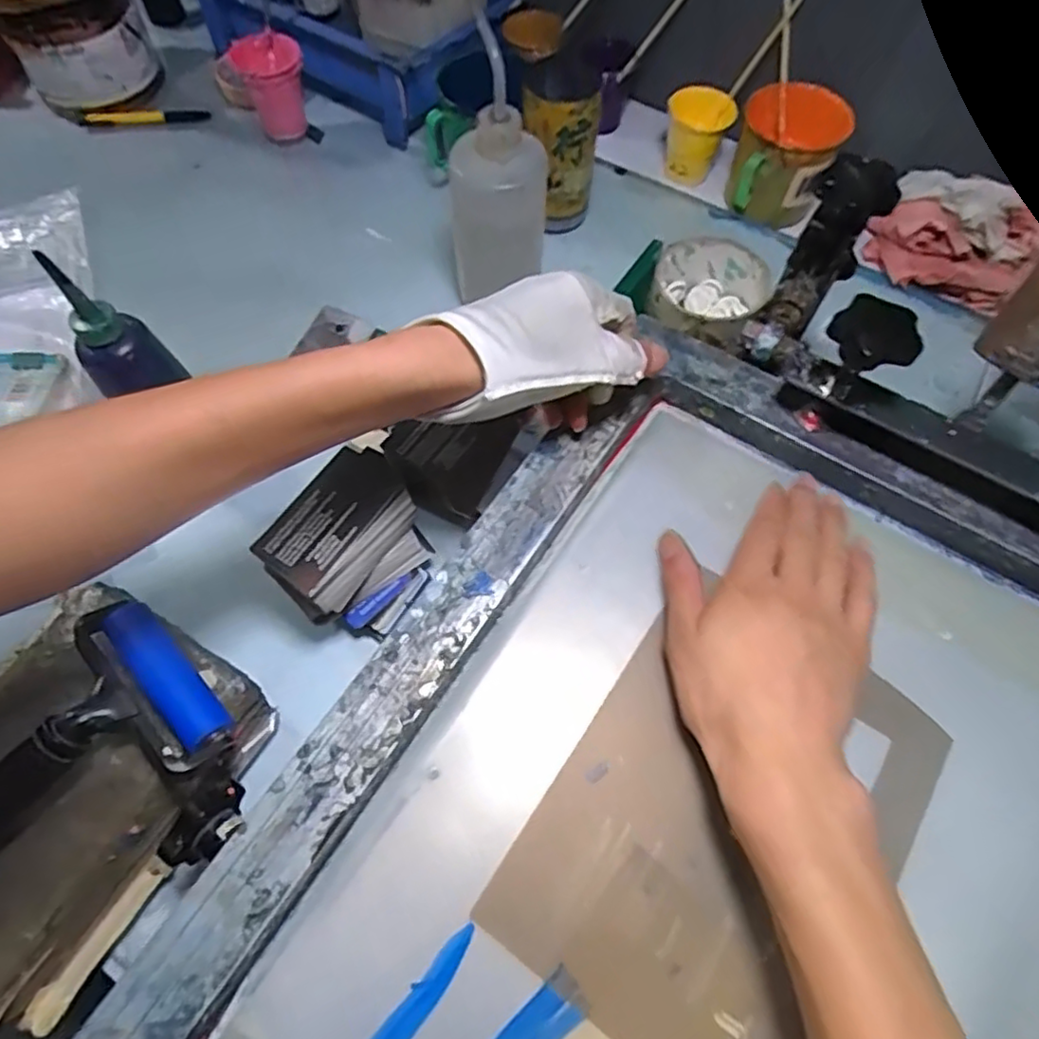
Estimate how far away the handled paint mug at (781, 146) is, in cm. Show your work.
Opposite edges: (821, 85), (748, 220)
Real size ~ 14.8 cm
Size in pixels = sqrt((821 - 748)**2 + (220 - 85)**2) = 153 px
Focal length ~ 650 px
Depth = focal length * real size / size in pixels = 650 * 14.8 / 153 = 62.9 cm
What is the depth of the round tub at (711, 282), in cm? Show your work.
Opposite edges: (650, 287), (774, 286)
Real size ~ 9.1 cm
Size in pixels = sqrt((774 - 650)**2 + (287 - 286)**2) = 124 px
Depth = focal length * real size / size in pixels = 650 * 9.1 / 124 = 47.7 cm
